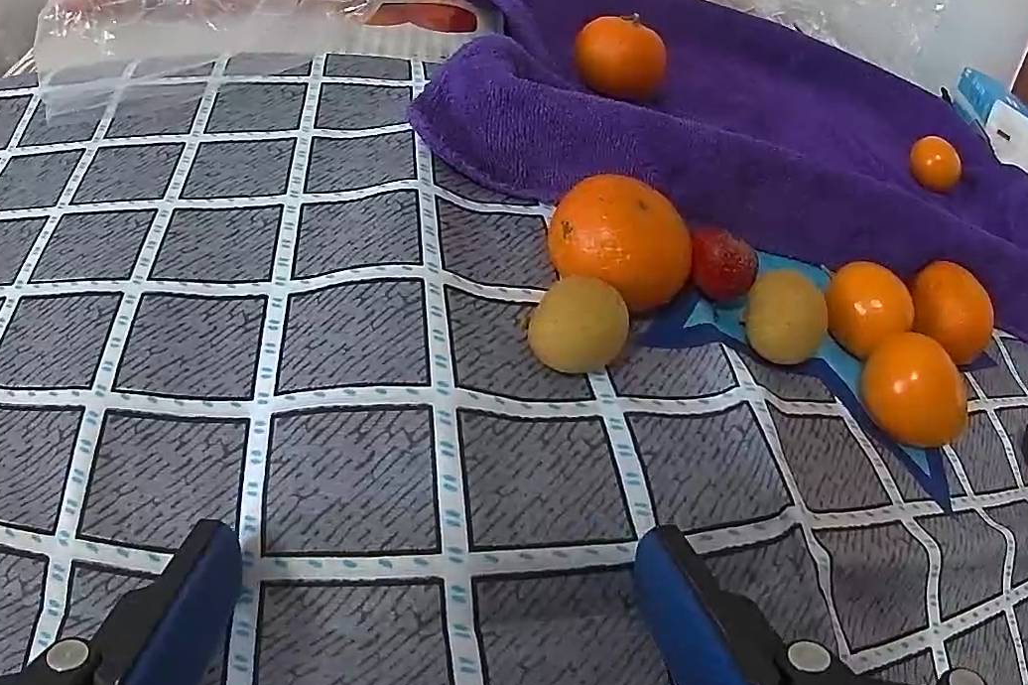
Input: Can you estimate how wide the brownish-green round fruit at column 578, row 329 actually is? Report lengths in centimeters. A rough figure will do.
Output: 2 centimeters.
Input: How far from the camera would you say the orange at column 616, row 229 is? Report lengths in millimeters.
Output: 149 millimeters.
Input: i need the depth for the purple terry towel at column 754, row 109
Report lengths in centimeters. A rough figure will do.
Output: 26 centimeters.
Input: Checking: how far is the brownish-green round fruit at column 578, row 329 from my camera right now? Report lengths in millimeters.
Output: 142 millimeters.
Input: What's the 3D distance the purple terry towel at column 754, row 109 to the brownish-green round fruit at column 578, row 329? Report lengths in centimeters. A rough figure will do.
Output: 22 centimeters.
